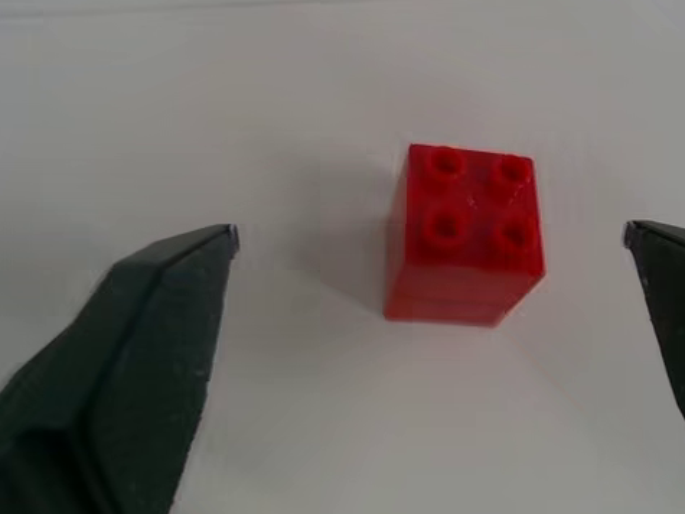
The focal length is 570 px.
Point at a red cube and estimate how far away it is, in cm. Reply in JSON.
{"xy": [465, 250], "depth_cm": 12.7}
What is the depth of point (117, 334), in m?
0.06
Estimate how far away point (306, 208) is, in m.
0.17
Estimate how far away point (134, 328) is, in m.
0.06
